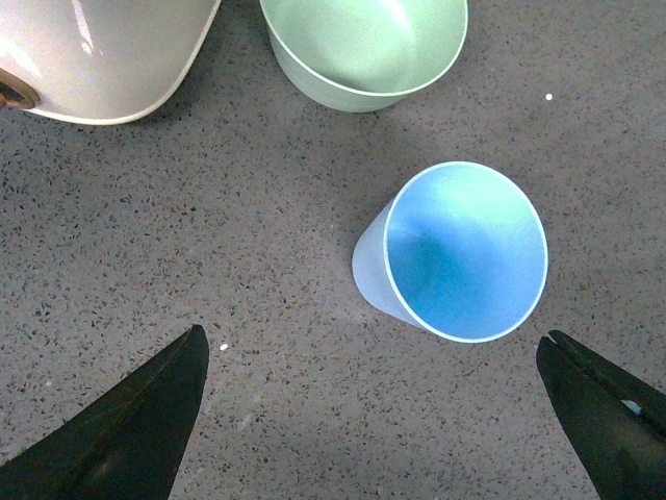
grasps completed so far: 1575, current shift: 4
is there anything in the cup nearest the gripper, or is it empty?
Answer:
it looks empty.
So how far away from us is the spot at pixel 18,246 in this picture, in cm? Tell me briefly.
Answer:
It's about 20.5 cm away.
Estimate how far from the lens the green bowl located at 365,47 is. Use cm. Use a full sentence.
Answer:
The camera is 26.8 cm from the green bowl located at 365,47.
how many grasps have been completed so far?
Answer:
1575 grasps have been completed so far.
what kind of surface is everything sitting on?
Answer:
a dark grey, speckled surface
Range to the spot at pixel 508,123, in cm? Tell me briefly.
Answer:
About 29.3 cm.
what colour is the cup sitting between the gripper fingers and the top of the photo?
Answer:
it's light blue.
Compute the depth of the spot at pixel 575,146 in camera coordinates. Use cm. Tell me briefly.
Answer:
I'd estimate 30.5 cm.
